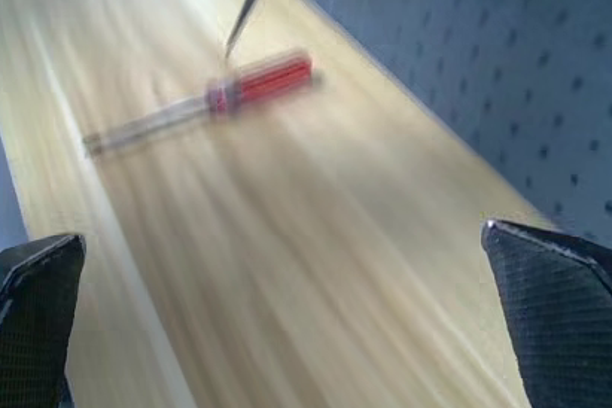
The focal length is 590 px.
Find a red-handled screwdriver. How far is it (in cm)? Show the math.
Pixel: (265, 81)
Edge pixels: (86, 148), (310, 64)
Size in pixels = sqrt((310 - 86)^2 + (148 - 64)^2) = 239 px
Real size: about 18.3 cm
Distance from the camera = focal length * real size / size in pixels = 590 * 18.3 / 239 = 45.2 cm
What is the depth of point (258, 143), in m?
0.403
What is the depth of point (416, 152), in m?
0.390
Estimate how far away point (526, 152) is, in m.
0.361
